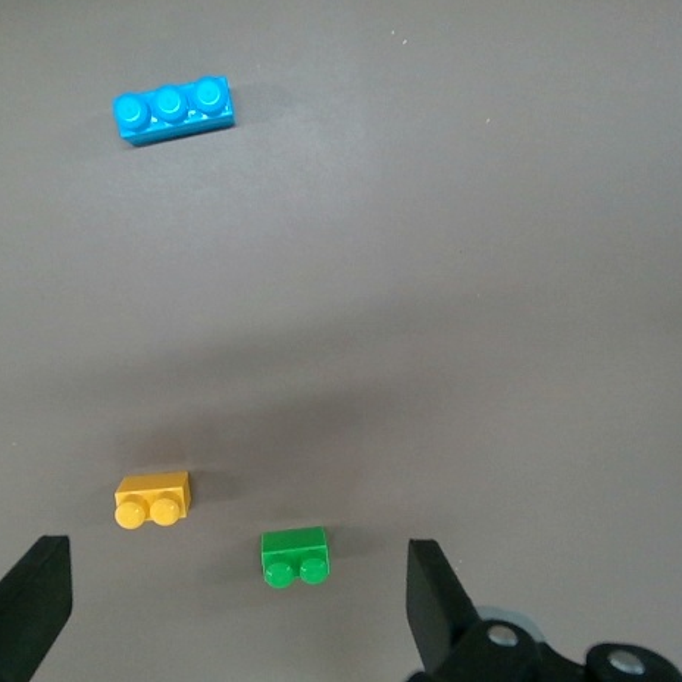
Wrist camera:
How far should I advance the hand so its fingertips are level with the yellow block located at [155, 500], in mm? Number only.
344
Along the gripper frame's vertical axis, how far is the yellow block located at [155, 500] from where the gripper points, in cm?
down 11.9
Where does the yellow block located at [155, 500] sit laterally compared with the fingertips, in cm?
left 10.2
